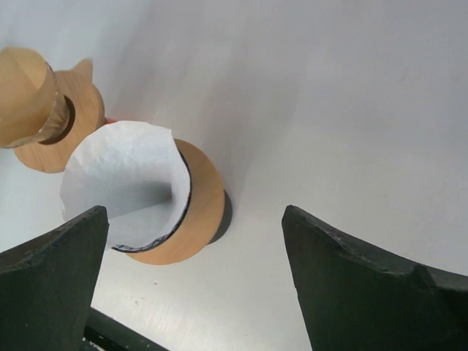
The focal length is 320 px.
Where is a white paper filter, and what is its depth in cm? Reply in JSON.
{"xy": [126, 175], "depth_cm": 27.5}
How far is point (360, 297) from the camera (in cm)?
7.9
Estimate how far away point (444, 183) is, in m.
0.36
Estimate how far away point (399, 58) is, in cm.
39.9
